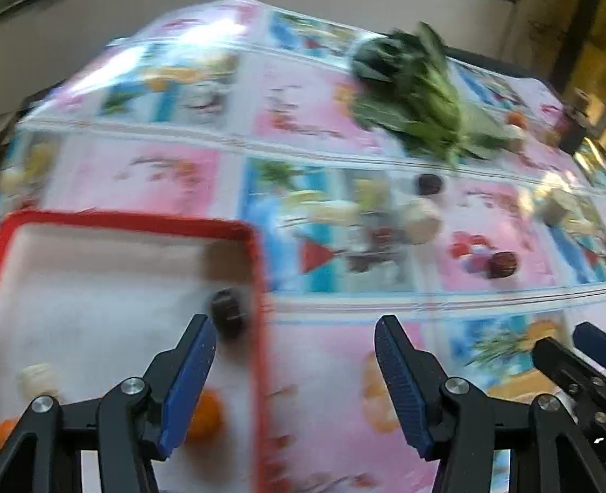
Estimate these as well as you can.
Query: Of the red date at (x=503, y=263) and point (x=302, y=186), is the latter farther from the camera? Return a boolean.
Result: True
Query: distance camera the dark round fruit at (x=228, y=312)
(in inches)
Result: 7 inches.
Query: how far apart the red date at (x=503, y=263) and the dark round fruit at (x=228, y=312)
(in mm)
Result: 195 millimeters.
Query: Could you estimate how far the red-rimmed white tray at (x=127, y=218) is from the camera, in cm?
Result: 19 centimeters.
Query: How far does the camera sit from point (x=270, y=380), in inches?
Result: 7 inches.
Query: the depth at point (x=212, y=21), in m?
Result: 0.32 meters.
